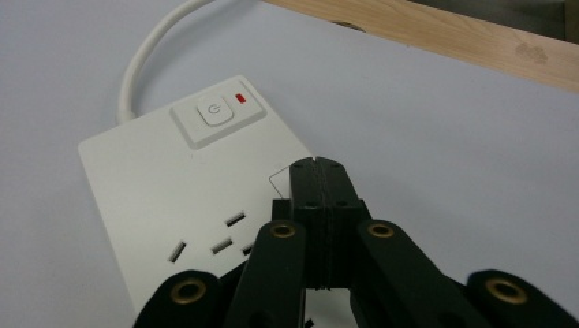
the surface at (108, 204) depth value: 11.4cm
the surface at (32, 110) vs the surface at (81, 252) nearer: the surface at (81, 252)
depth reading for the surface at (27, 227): 13.3cm
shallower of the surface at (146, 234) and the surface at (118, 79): the surface at (146, 234)
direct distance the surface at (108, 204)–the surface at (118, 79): 10.3cm
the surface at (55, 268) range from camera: 12.4cm
